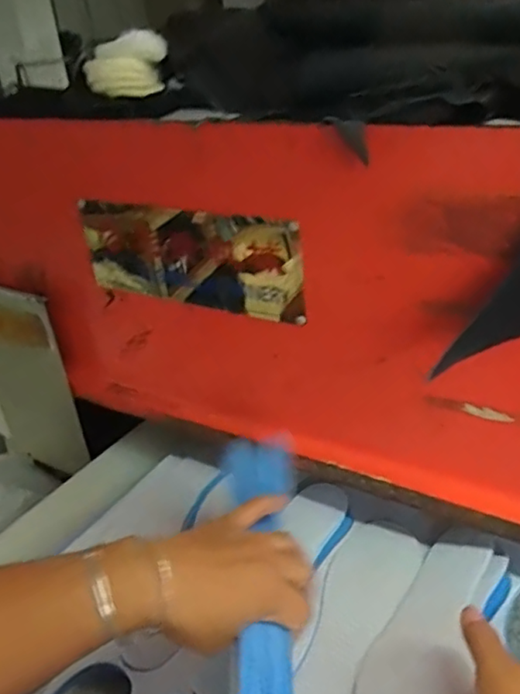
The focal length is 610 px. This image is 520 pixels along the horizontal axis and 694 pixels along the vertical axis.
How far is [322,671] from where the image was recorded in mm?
496

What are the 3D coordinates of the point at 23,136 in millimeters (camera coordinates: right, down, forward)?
(-247, -222, 644)

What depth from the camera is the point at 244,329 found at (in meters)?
0.621

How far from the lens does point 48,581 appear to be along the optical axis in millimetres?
373

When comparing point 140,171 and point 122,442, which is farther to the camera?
point 122,442

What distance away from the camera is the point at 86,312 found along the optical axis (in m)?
0.760

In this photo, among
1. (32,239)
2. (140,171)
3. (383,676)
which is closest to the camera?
(383,676)

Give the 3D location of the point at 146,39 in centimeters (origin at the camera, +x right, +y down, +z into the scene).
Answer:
(-11.5, -31.3, 61.6)

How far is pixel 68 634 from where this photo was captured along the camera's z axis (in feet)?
1.199

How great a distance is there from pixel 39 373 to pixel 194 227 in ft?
2.227

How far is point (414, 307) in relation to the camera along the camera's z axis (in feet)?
1.656

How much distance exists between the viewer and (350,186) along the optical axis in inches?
18.78

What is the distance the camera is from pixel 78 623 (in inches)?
14.51

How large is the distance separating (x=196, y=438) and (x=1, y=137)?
401mm

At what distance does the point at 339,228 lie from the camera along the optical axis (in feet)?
1.680

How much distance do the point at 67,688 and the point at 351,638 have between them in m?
0.238

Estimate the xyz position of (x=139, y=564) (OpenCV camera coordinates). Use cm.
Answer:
(-7.5, 13.5, 39.0)

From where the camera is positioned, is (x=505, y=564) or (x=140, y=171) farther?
(x=140, y=171)

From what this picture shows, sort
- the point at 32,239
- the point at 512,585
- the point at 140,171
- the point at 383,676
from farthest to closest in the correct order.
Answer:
the point at 32,239, the point at 140,171, the point at 512,585, the point at 383,676

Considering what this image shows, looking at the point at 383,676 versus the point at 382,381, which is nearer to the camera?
the point at 383,676

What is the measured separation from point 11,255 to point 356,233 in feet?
1.553

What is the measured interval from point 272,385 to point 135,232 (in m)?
0.219

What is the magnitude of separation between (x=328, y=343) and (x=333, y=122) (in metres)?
0.206
